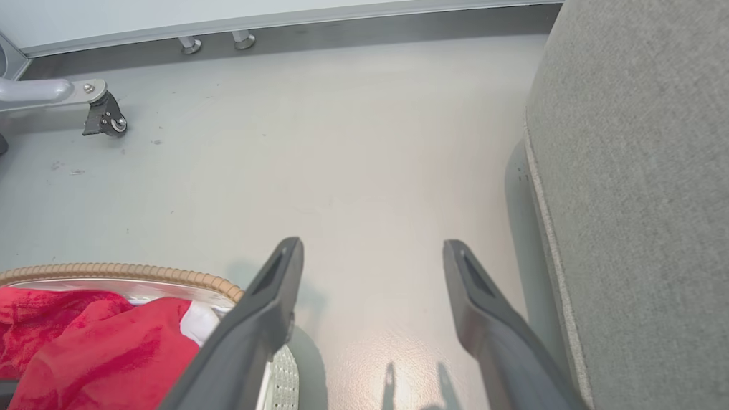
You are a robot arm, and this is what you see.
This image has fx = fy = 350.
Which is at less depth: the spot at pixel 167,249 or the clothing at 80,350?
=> clothing at 80,350
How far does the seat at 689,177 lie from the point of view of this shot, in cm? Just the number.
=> 14
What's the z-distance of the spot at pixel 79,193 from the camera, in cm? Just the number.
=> 51
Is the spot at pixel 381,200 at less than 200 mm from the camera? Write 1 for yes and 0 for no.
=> 0
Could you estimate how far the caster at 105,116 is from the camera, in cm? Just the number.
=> 52
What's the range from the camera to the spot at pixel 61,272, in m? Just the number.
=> 0.27
